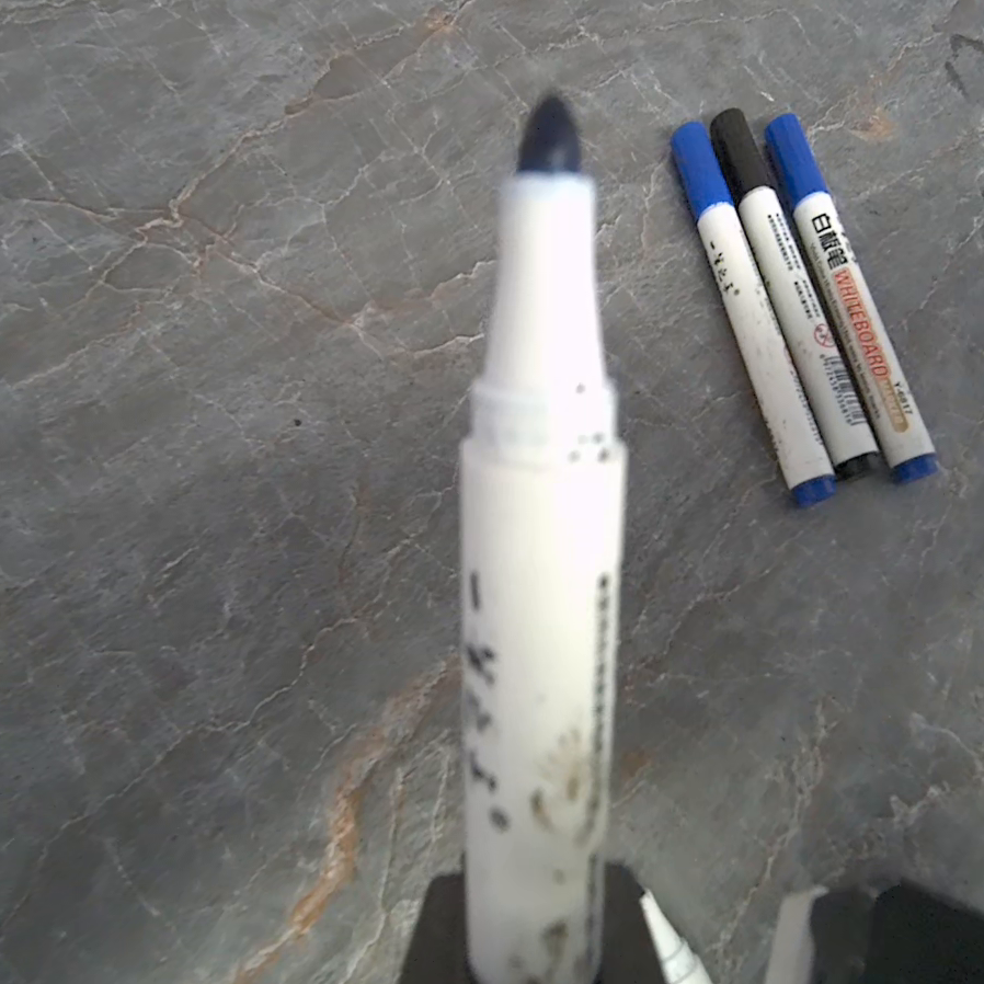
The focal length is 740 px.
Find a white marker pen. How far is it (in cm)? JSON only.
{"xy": [801, 452], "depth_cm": 23.7}
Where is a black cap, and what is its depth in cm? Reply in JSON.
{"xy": [743, 164], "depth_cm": 27.1}
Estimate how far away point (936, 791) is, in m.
0.224
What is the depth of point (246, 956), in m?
0.181
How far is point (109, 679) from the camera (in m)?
0.194
